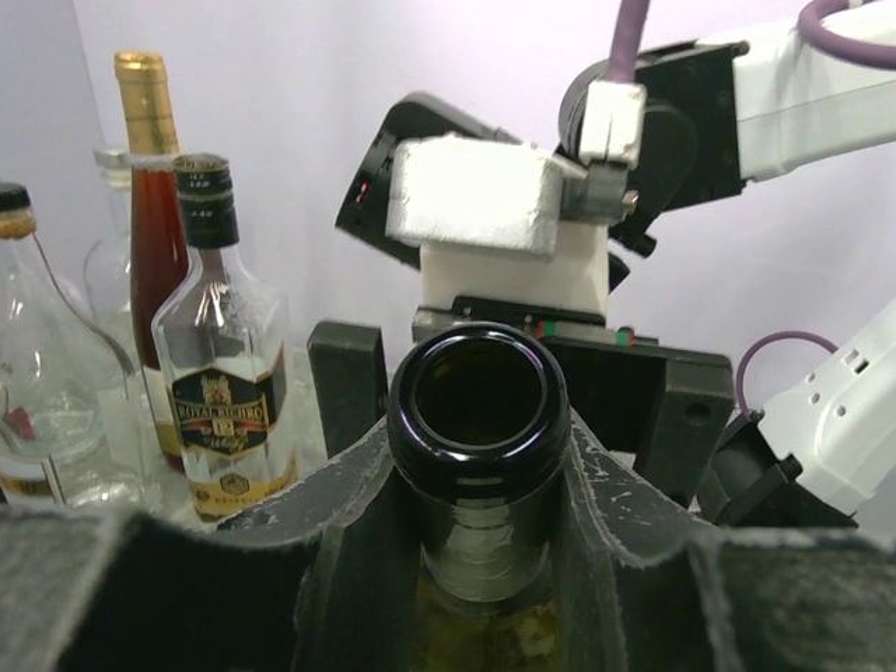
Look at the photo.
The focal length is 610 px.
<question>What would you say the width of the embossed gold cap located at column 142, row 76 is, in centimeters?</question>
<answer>2.8 centimeters.</answer>
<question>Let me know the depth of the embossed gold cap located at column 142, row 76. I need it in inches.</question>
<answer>15.2 inches.</answer>
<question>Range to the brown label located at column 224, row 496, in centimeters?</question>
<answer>40.3 centimeters.</answer>
